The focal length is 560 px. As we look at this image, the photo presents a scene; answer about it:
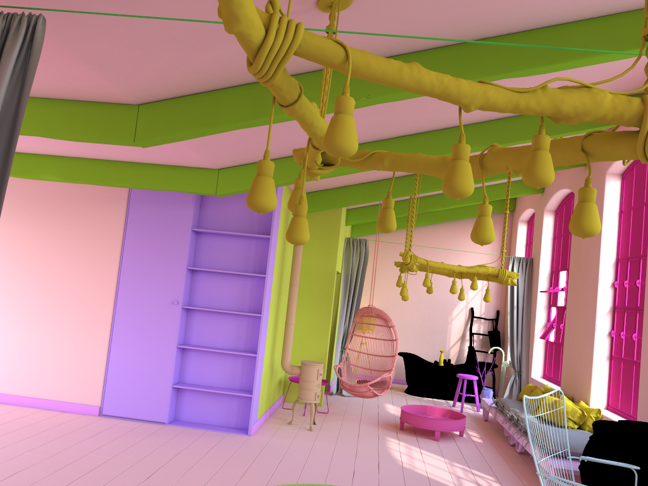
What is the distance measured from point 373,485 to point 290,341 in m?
2.46

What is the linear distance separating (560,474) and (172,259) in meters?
4.78

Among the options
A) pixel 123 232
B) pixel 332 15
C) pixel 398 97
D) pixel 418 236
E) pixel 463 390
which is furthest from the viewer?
pixel 418 236

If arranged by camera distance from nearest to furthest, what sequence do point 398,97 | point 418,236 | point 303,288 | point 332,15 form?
point 332,15
point 398,97
point 303,288
point 418,236

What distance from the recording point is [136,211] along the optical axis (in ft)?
22.5

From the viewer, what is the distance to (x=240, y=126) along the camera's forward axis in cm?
397

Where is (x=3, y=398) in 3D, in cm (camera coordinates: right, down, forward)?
(-389, 181, 681)

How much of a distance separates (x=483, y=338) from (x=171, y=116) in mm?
9281

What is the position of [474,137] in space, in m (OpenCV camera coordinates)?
(1.55, -1.15, 5.76)

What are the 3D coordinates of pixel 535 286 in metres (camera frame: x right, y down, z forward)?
(3.62, 0.64, 9.62)

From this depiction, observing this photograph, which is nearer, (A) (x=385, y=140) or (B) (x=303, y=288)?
(A) (x=385, y=140)

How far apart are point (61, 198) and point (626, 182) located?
6.97 meters

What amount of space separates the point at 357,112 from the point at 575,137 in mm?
3020

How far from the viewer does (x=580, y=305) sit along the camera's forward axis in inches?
291

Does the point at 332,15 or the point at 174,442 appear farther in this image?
the point at 174,442

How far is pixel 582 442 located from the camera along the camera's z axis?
5871 mm

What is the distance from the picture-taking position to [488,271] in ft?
23.5

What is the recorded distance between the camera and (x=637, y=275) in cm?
632

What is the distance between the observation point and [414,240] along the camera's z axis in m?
11.9

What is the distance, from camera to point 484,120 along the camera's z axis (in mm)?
5729

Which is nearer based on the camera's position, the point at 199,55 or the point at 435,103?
the point at 199,55

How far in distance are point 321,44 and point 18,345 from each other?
22.0 feet

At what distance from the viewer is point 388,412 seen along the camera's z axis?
8678 millimetres
